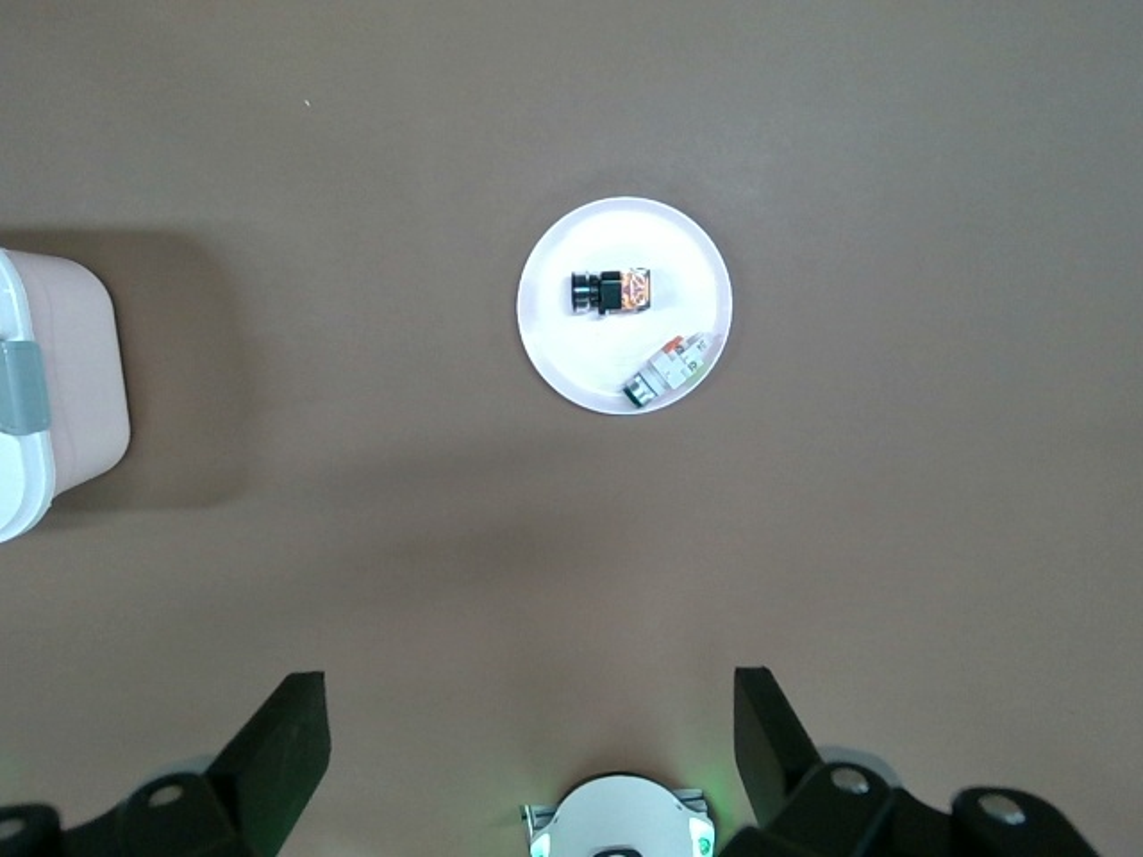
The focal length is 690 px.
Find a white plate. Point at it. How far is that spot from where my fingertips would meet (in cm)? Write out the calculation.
Where the fingertips would meet: pixel (529, 683), depth: about 16.4 cm
White plate: pixel (584, 352), depth: about 61.6 cm
Ahead = object depth - fingertip depth = 61.6 - 16.4 = 45.2 cm
Right of the fingertips: about 1.9 cm
Down from the fingertips: about -13.0 cm
Straight-line distance = sqrt(ahead^2 + right^2 + down^2) = sqrt(45.2^2 + 1.9^2 + (-13.0)^2) = 47.1 cm
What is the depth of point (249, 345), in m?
0.629
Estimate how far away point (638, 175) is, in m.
0.590
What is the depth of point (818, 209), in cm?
59.0
